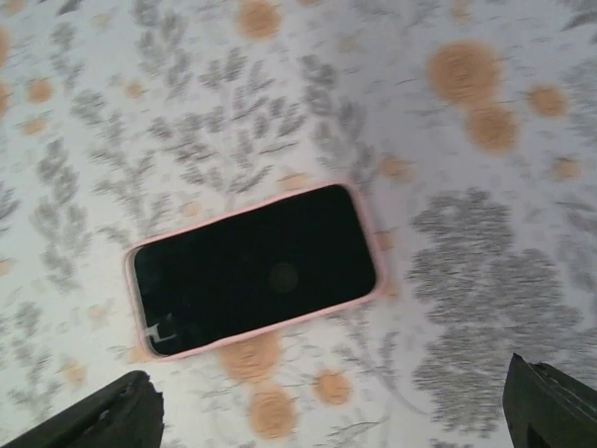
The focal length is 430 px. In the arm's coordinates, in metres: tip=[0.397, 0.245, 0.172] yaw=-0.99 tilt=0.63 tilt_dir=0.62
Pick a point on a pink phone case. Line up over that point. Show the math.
Pink phone case: pixel (328, 183)
Going straight down, the gripper lands at: (352, 347)
Error right in the picture ~ -0.014 m
Error up in the picture ~ 0.101 m
Picture right, in the arm's axes = (cos(yaw), sin(yaw)) = (cos(-0.99), sin(-0.99)) = (0.549, -0.836)
Picture up, in the arm's axes = (-sin(yaw), cos(yaw)) = (0.836, 0.549)
Move = error right * picture right + error up * picture up = -0.014 * (0.549, -0.836) + 0.101 * (0.836, 0.549) = (0.077, 0.067) m
Goal = tip + move = (0.397, 0.245) + (0.077, 0.067) = (0.474, 0.312) m
Distance to move = sqrt(0.077**2 + 0.067**2) = 0.102 m
Lined up to begin with (within 0.02 m)? 0.102 >= 0.02, so no
